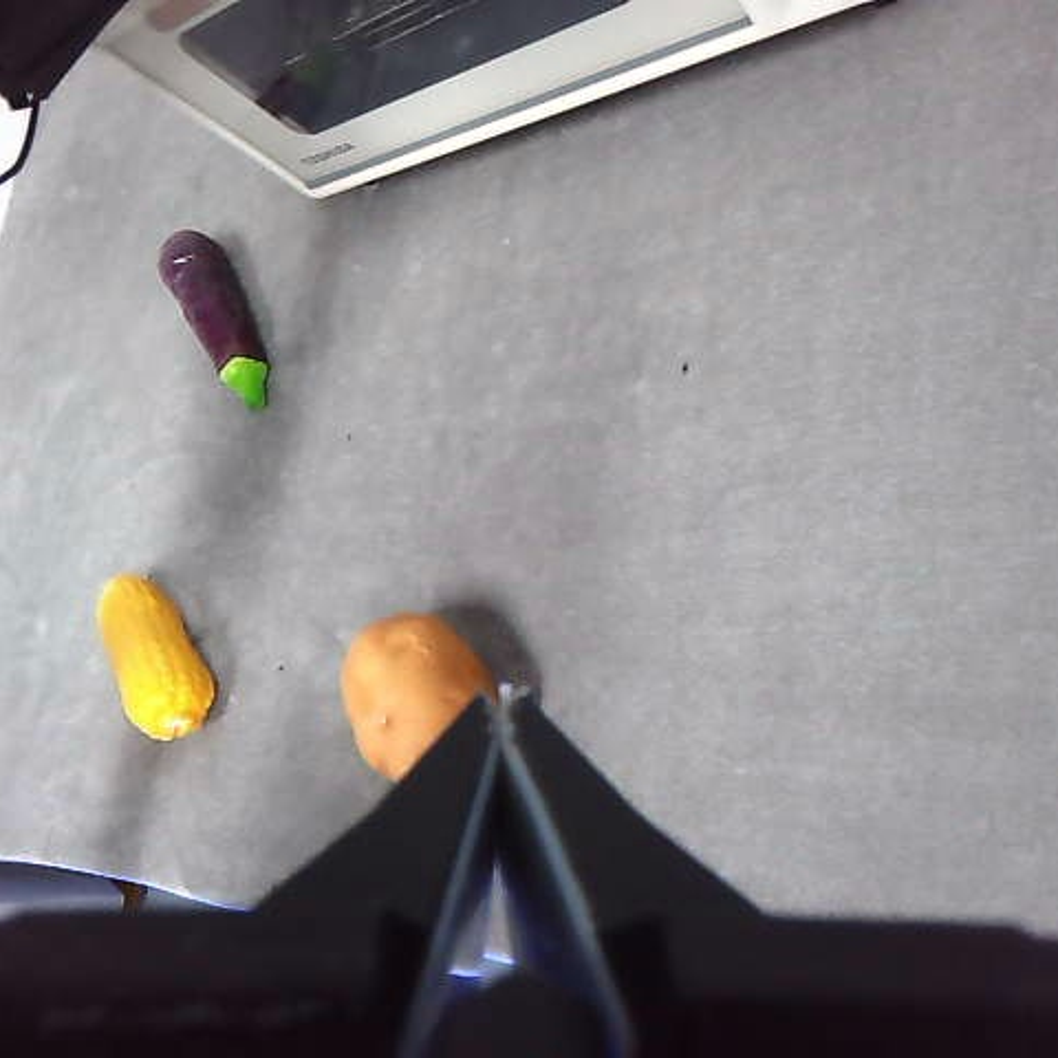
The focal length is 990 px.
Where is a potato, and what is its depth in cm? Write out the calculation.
Pixel: (397, 688)
Edge pixels: (351, 731), (458, 635)
Size in the image = sqrt((458 - 351)^2 + (731 - 635)^2) = 144 px
Real size: about 6.3 cm
Distance from the camera = focal length * real size / size in the image = 990 * 6.3 / 144 = 43.3 cm
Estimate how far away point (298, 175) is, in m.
0.600
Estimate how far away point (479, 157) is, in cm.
57.3
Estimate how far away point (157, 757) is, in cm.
60.0
